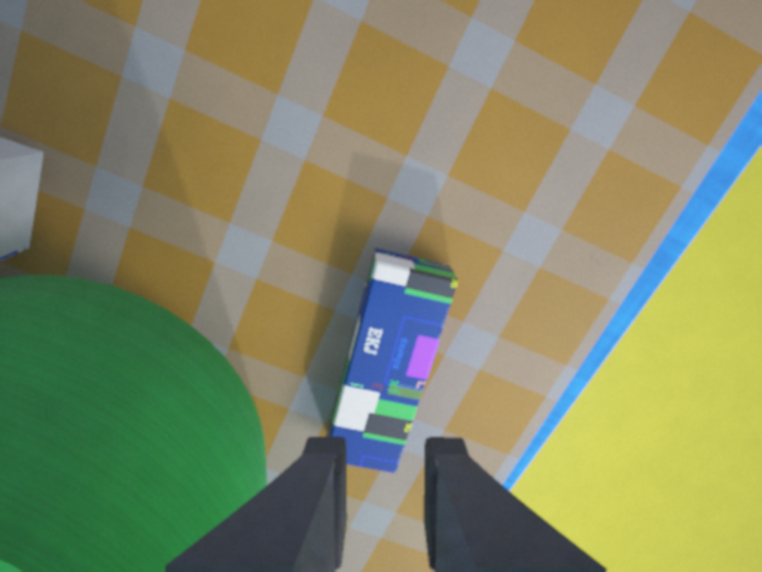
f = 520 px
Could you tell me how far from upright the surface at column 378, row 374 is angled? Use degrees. 90 deg
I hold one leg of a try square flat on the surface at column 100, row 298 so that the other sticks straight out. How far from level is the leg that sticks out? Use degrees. 10 deg
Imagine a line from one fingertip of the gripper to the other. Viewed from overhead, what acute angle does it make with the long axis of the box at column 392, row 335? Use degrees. 75 deg
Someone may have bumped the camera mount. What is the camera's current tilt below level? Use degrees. 70 deg
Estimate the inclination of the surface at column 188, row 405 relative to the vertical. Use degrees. 5 deg
